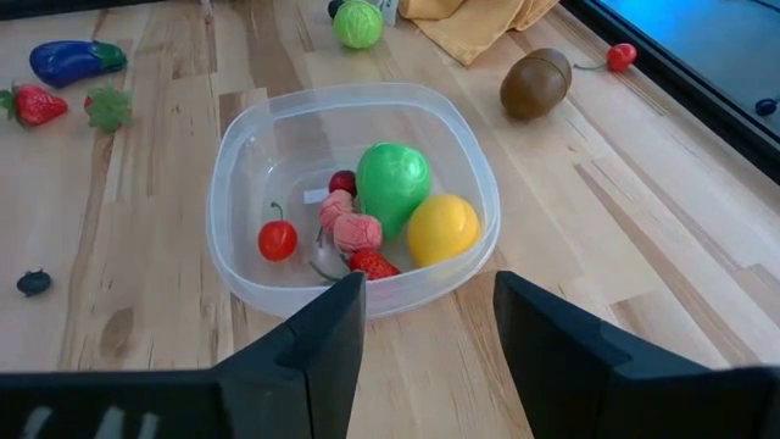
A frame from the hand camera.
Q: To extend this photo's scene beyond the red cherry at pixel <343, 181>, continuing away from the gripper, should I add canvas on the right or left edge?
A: Left.
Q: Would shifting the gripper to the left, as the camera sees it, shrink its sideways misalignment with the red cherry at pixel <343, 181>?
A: Yes.
